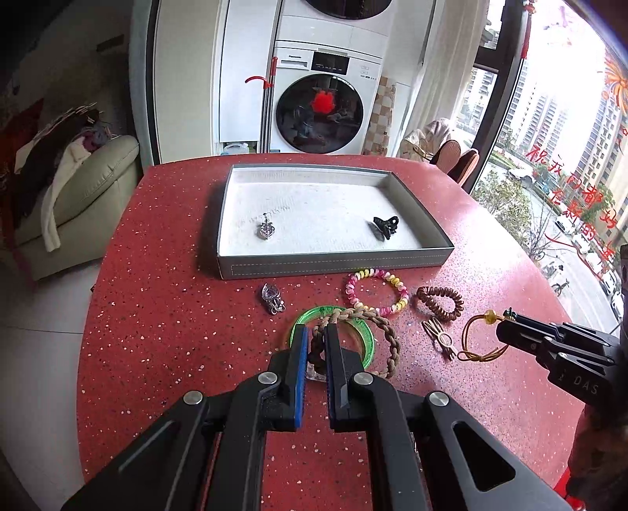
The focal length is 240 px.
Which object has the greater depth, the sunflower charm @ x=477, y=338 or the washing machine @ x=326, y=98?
washing machine

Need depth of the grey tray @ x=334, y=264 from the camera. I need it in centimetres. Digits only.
25.8

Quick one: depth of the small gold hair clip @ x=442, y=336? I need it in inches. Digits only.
9.0

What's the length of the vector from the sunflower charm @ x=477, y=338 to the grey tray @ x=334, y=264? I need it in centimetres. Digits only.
19.7

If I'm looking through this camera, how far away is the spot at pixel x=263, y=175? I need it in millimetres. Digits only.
374

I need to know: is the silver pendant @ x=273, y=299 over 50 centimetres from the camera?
nope

